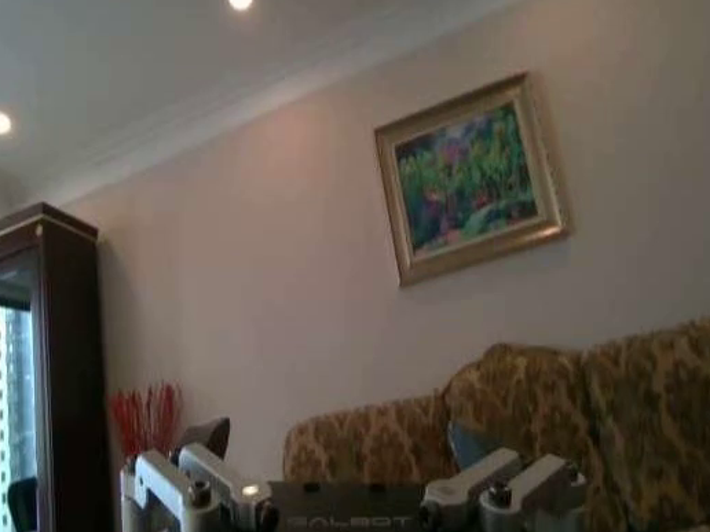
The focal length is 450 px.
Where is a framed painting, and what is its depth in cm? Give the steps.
Location: (471, 175)
Edges: (387, 203), (553, 151)
Size in the image = √((553 − 387)² + (203 − 151)²) = 174 px
Real size ≈ 81.9 cm
Distance from the camera = focal length × real size / size in the image = 450 × 81.9 / 174 = 211.8 cm
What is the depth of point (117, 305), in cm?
276.4
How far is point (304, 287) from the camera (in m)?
2.416
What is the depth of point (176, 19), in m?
2.248
